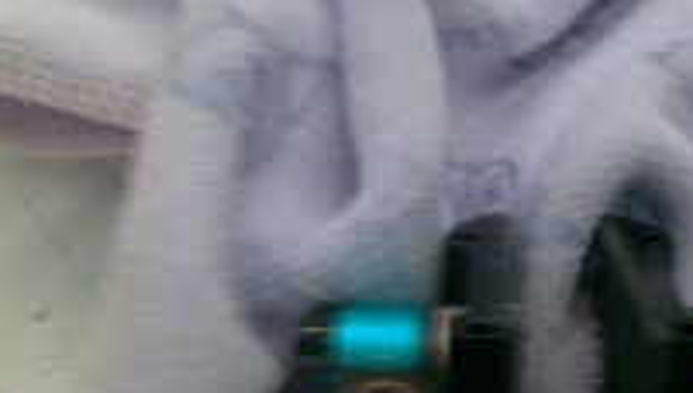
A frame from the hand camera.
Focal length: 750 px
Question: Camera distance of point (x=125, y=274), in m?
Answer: 0.099m

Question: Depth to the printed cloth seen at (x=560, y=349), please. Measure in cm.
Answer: 9.4cm

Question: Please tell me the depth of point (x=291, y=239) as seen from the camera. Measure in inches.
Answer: 4.1in

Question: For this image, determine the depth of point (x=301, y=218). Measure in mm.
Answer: 107mm

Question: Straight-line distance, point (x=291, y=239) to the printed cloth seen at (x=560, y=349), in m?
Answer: 0.039m

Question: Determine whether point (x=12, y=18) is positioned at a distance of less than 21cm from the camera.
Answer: Yep

